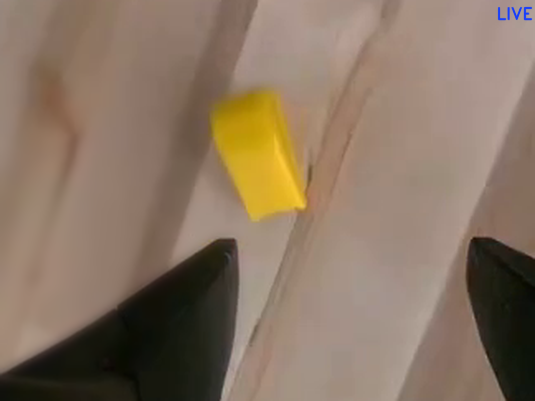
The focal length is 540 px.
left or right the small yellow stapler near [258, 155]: Left.
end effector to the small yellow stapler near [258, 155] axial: 5.6cm.
